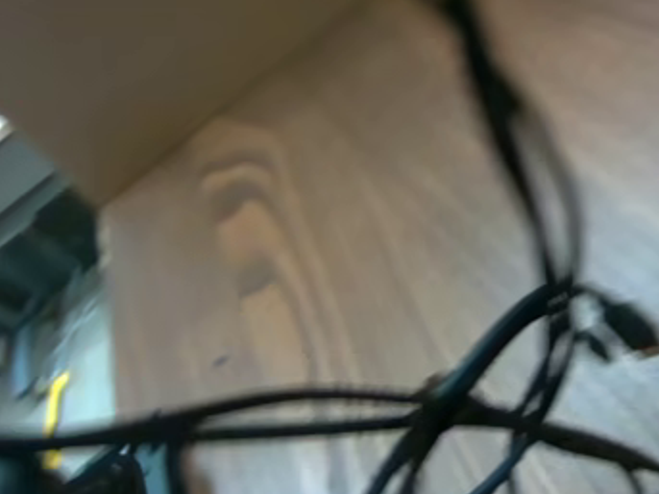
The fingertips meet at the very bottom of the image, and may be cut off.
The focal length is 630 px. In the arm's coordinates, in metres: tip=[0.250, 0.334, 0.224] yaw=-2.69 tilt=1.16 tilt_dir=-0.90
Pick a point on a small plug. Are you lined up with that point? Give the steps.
Small plug: pixel (634, 327)
Where the gripper would land if lowered vertically: below the image
Gap right in the image: about 0.020 m
Gap up in the image: about 0.159 m
Image right, in the arm's axes = (cos(yaw), sin(yaw)) = (cos(-2.69), sin(-2.69)) = (-0.900, -0.436)
Image up, in the arm's axes = (-sin(yaw), cos(yaw)) = (0.436, -0.900)
Move = gap right * image right + gap up * image up = 0.020 * (-0.900, -0.436) + 0.159 * (0.436, -0.900) = (0.051, -0.152) m
New position = tip + move = (0.250, 0.334) + (0.051, -0.152) = (0.301, 0.182) m
Distance to move = sqrt(0.051^2 + (-0.152)^2) = 0.160 m
Lined up (within 0.02 m)? 0.160 >= 0.02, so no
